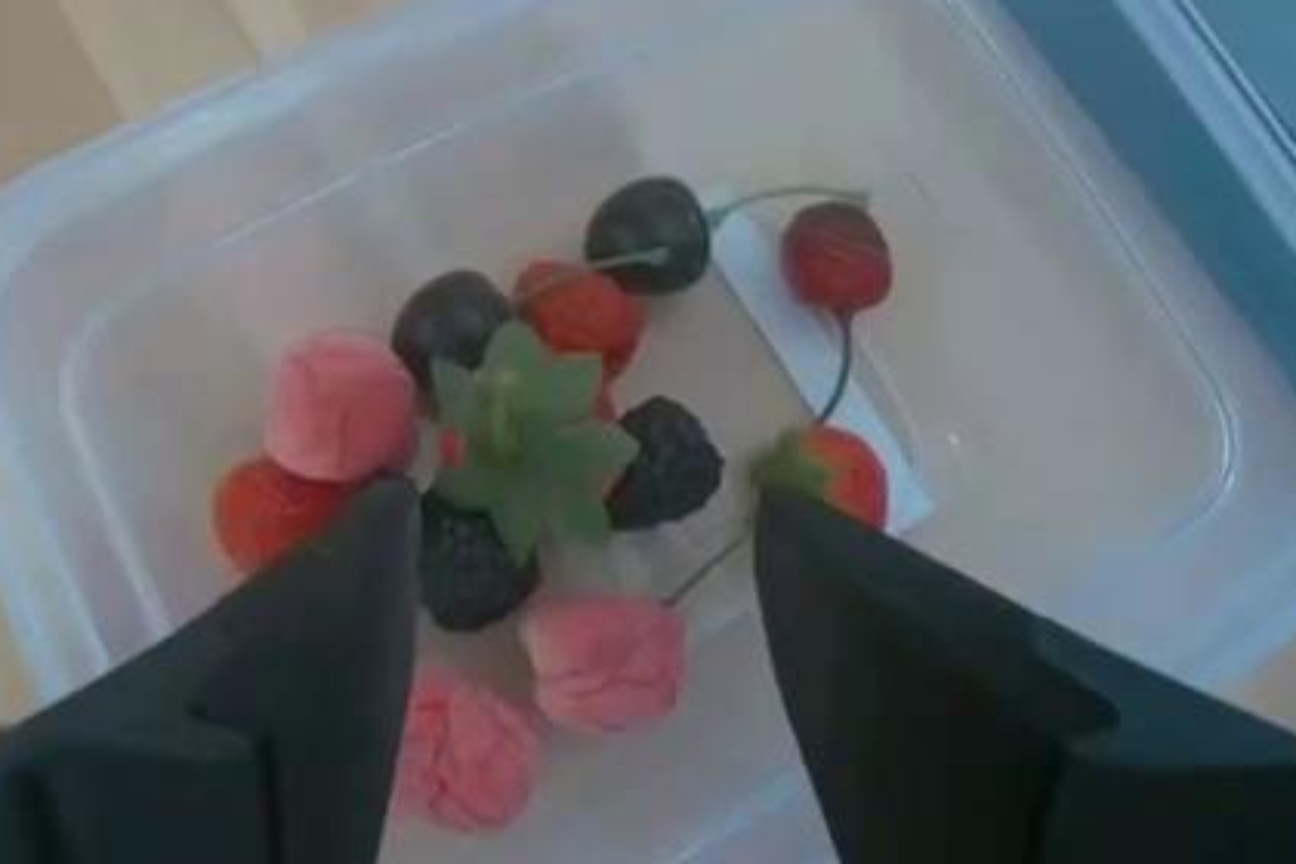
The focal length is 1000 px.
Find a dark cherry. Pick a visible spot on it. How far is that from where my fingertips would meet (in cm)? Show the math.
Where the fingertips would meet: pixel (600, 551), depth ≈ 10.9 cm
Dark cherry: pixel (649, 217), depth ≈ 19.3 cm
Forward = object depth - fingertip depth = 19.3 - 10.9 = 8.4 cm
Right of the fingertips ≈ 1.8 cm
Down from the fingertips ≈ -5.0 cm
Distance = sqrt(forward^2 + right^2 + down^2) = sqrt(8.4^2 + 1.8^2 + (-5.0)^2) = 9.9 cm
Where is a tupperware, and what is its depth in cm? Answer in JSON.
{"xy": [884, 16], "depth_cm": 22.8}
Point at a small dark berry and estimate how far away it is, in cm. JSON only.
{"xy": [479, 584], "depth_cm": 17.5}
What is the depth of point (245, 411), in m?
0.197
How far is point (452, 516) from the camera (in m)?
0.174
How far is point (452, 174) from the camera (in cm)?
21.2
